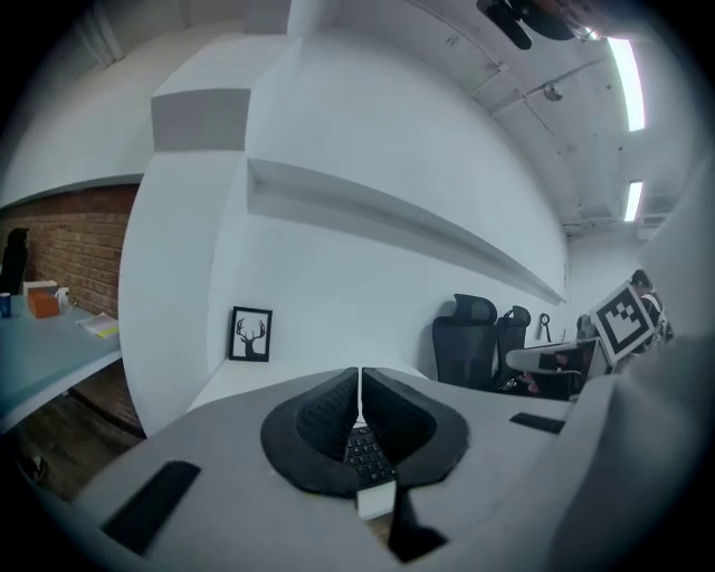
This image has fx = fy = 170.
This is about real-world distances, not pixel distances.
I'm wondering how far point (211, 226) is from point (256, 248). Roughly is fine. 22 cm
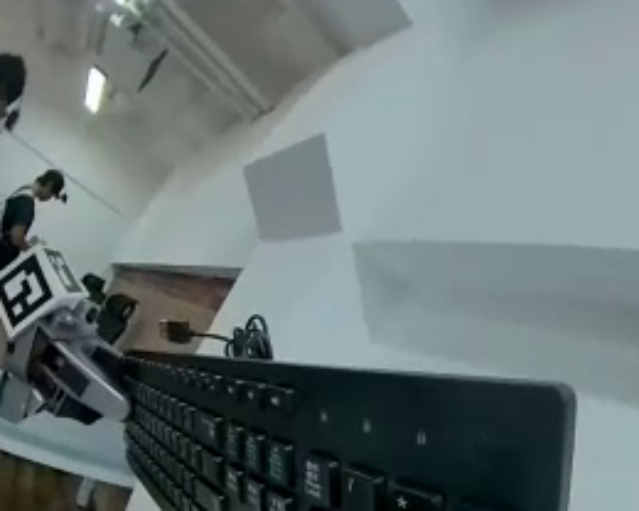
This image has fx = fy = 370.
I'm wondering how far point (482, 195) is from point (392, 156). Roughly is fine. 32 cm
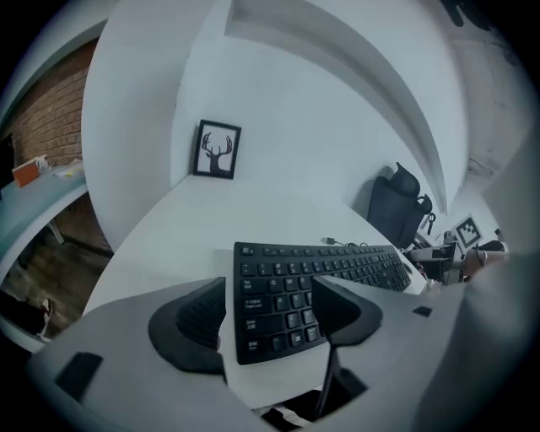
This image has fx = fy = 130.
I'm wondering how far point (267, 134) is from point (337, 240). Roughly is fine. 45 cm
